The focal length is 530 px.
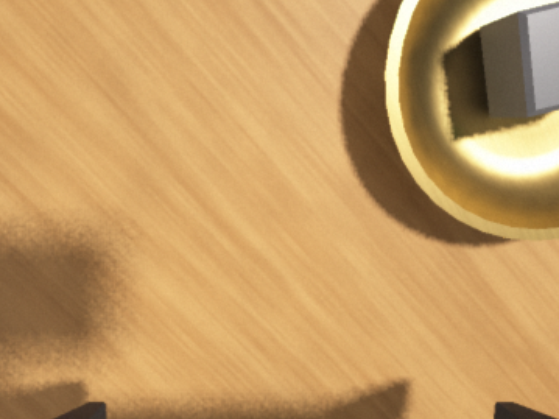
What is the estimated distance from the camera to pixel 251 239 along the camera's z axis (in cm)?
15.5

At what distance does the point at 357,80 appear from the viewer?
0.148 m

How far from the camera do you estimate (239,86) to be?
147 mm

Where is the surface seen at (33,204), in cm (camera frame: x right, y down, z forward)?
(-7.1, -0.1, 15.0)

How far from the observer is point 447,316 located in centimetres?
16.1

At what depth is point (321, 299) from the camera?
0.520ft

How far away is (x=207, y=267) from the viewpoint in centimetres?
15.5

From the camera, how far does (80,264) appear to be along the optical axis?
0.154 metres

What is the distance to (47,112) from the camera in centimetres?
14.6

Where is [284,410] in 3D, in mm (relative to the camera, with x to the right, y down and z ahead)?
(1, 64, 164)

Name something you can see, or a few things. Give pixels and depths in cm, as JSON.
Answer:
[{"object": "block", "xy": [558, 55], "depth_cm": 12.3}]

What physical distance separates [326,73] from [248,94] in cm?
2.2

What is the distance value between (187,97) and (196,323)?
0.218 ft
